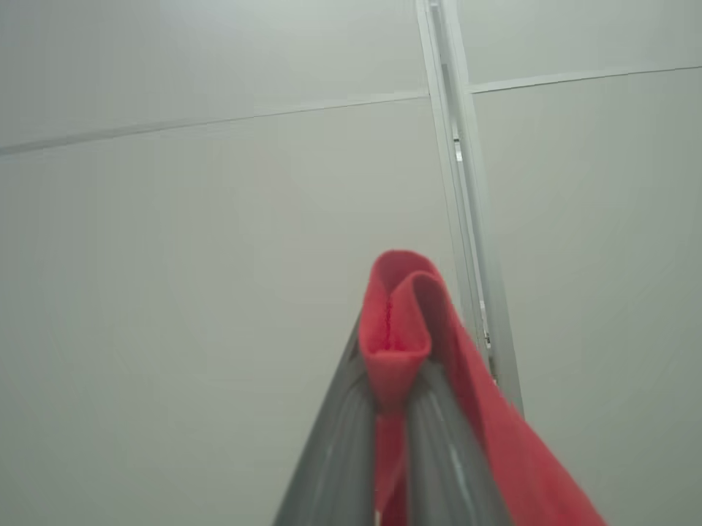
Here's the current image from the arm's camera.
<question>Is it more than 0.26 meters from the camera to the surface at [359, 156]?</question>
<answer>yes</answer>
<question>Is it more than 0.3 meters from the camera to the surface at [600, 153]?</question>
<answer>yes</answer>
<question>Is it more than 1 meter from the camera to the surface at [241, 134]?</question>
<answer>no</answer>
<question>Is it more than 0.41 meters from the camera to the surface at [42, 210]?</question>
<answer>yes</answer>
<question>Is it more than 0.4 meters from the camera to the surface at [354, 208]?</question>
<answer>yes</answer>
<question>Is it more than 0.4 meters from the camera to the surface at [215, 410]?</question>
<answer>yes</answer>
